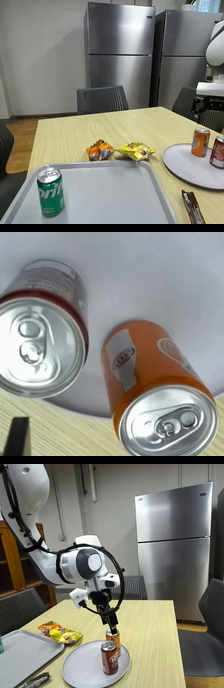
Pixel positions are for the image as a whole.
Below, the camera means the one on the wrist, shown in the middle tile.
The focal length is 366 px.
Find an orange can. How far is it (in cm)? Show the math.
Location: (148, 356)
Endpoints: (112, 422), (190, 366)
Apparent size = sqrt((190 - 112)^2 + (422 - 366)^2) = 96 px
True size ≈ 5.5 cm
Depth = focal length * true size / apparent size = 366 * 5.5 / 96 = 21.0 cm
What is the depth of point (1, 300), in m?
0.173
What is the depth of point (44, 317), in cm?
17.3
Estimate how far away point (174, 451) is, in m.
0.206
